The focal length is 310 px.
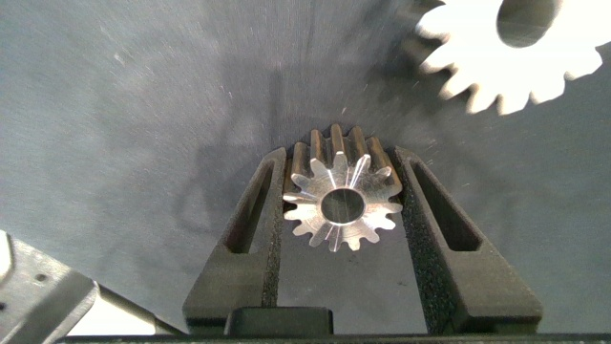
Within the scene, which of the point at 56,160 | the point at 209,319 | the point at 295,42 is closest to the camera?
the point at 209,319

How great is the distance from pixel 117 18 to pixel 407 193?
112 millimetres

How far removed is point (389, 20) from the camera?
0.101 metres

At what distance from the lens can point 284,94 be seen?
4.45 inches

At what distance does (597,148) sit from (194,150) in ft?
0.528

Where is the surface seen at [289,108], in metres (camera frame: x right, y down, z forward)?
(-0.007, -0.024, 0.116)

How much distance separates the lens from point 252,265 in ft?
0.236

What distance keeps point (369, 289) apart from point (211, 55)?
0.135 metres

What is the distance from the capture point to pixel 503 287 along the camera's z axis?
0.216ft

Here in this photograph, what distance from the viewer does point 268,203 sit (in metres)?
0.092

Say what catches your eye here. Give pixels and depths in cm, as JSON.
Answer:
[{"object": "small gear", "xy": [340, 195], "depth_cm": 11.2}]

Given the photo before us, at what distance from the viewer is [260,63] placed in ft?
0.354

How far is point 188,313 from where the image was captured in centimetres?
6.3

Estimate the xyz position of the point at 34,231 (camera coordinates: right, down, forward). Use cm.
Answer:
(-13.2, 2.8, 14.7)

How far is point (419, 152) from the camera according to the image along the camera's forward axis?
0.124 m

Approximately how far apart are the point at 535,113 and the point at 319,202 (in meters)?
0.088

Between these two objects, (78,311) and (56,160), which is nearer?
(56,160)

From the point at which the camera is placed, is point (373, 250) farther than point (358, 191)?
Yes
